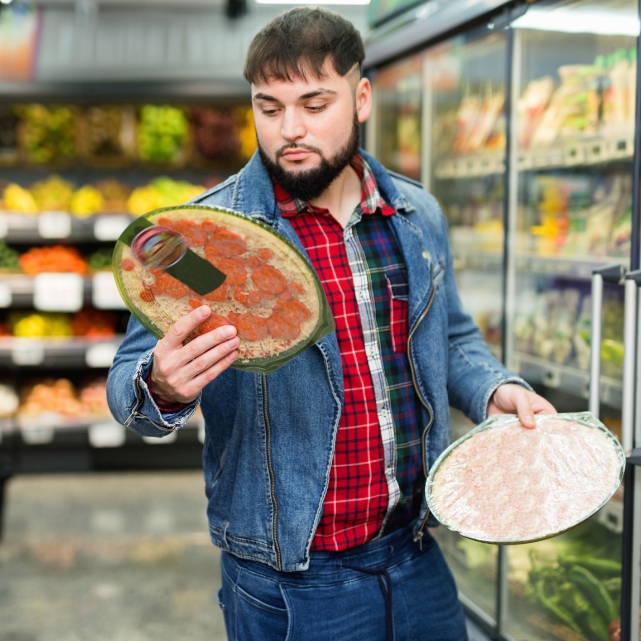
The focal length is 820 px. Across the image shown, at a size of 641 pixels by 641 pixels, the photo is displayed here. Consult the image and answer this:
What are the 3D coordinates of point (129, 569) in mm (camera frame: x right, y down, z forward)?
(-890, 1160, 3803)

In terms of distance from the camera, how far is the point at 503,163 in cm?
285

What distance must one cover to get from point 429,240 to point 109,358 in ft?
12.9

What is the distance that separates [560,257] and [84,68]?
396 cm

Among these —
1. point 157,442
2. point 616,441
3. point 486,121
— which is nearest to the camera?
point 616,441

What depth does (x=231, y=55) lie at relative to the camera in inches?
217

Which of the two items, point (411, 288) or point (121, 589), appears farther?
point (121, 589)

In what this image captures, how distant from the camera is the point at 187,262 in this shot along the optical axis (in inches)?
50.4

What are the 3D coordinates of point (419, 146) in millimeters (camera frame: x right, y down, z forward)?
(431, -757, 3564)

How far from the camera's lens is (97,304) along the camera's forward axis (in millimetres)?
5306

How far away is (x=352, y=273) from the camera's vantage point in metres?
1.62

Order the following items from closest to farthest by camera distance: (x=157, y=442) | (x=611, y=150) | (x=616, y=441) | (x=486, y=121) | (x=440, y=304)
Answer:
(x=616, y=441) < (x=440, y=304) < (x=611, y=150) < (x=486, y=121) < (x=157, y=442)

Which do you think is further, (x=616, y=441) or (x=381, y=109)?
(x=381, y=109)

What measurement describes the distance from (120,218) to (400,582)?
409 cm

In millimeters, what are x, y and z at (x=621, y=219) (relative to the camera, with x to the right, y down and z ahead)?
(924, -311, 2509)

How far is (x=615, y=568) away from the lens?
2.44 m

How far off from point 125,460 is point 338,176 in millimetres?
4167

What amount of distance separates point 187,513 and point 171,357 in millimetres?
3489

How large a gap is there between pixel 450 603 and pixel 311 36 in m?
1.19

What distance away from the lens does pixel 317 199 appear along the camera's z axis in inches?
65.1

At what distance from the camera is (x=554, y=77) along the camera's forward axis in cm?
287

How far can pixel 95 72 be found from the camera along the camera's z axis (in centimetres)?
542

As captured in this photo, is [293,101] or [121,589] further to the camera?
[121,589]
